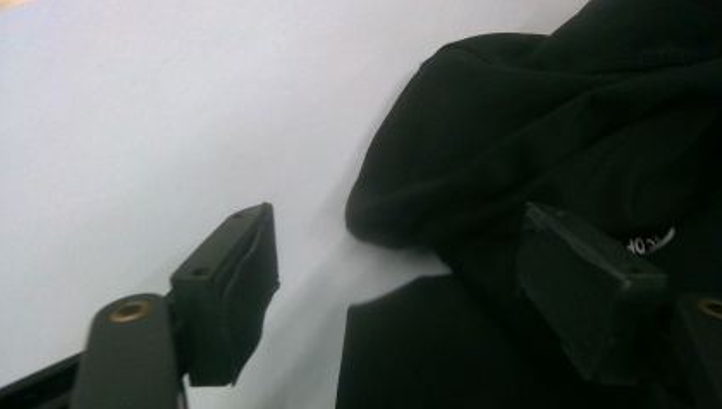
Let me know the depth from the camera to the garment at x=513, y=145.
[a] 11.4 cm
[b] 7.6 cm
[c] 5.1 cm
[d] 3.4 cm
[a] 11.4 cm

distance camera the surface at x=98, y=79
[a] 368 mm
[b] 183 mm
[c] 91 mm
[b] 183 mm

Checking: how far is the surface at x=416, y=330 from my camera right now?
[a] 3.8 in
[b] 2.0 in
[a] 3.8 in

